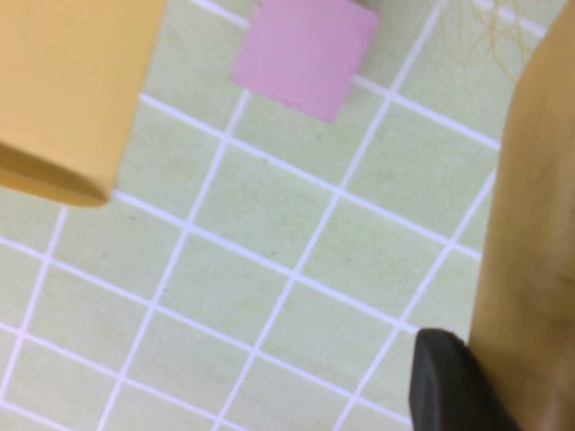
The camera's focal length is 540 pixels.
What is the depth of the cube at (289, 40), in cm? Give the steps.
Actual span ≈ 3.4 cm
Edges: (250, 24), (357, 70)
Span in the image = √((357 - 250)² + (70 - 24)²) = 116 px
Depth = focal length × actual span / span in the image = 540 × 3.4 / 116 = 15.8 cm
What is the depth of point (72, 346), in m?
0.246
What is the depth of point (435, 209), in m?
0.211
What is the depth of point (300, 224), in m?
0.218
